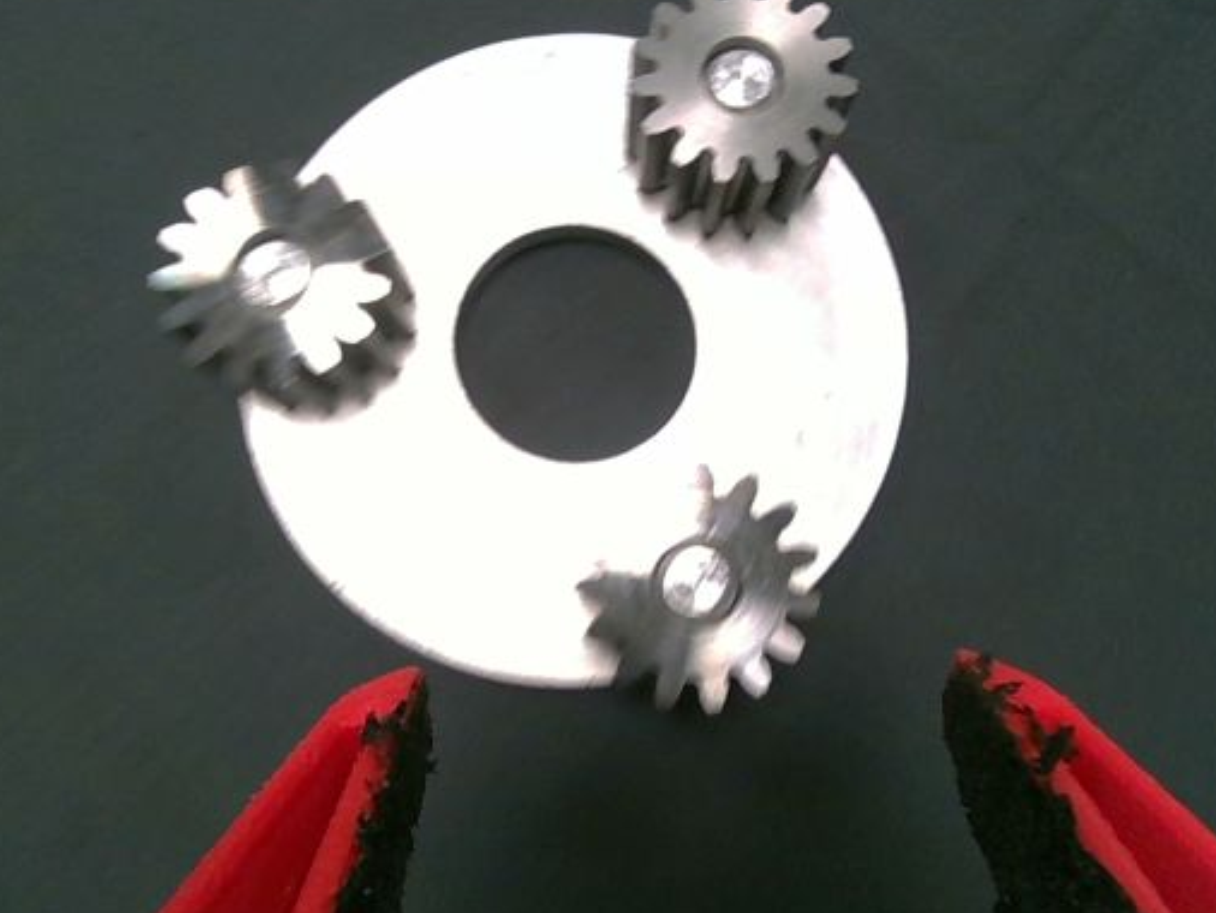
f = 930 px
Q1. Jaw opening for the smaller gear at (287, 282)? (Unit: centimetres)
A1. 4.3 cm

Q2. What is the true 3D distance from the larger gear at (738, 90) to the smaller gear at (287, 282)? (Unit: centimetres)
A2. 9.2 cm

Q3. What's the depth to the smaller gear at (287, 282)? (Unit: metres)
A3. 0.170 m

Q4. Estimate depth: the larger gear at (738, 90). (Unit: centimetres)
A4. 17.5 cm

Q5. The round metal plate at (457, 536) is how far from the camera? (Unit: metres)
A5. 0.190 m

